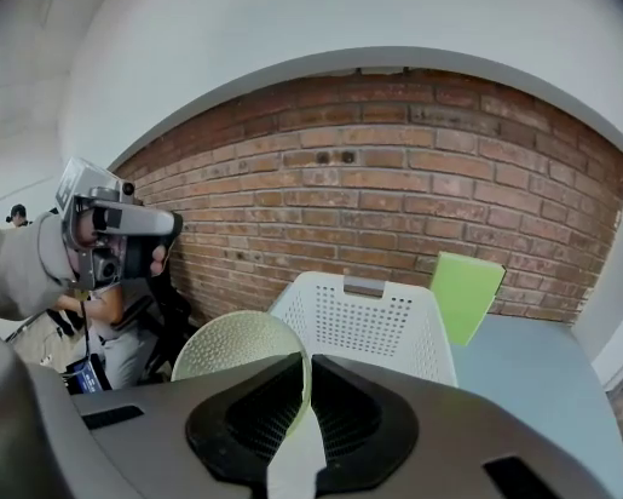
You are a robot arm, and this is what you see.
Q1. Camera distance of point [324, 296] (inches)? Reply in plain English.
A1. It's 14.8 in away.

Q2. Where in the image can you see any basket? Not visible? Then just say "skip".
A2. [367, 317]

